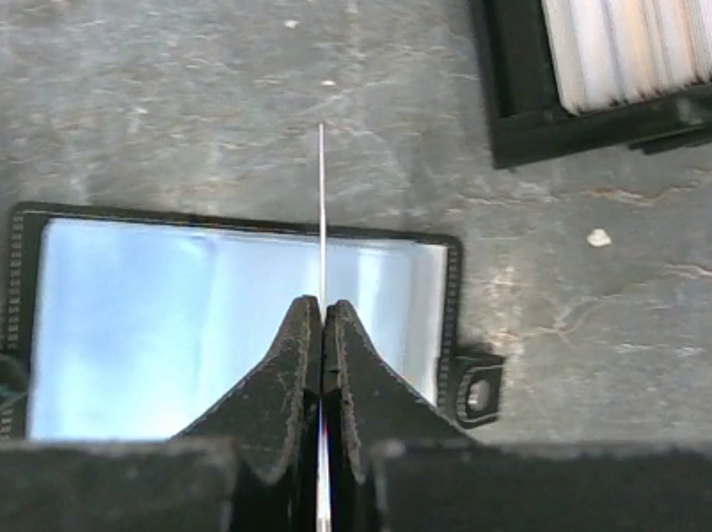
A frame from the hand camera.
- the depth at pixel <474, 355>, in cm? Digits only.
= 25.5
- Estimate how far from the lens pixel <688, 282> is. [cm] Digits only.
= 25.4
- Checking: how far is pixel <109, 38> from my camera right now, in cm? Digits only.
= 25.4
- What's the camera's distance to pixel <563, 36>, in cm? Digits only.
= 20.3
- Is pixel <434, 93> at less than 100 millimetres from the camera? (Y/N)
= N
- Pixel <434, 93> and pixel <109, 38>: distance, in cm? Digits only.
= 12.3
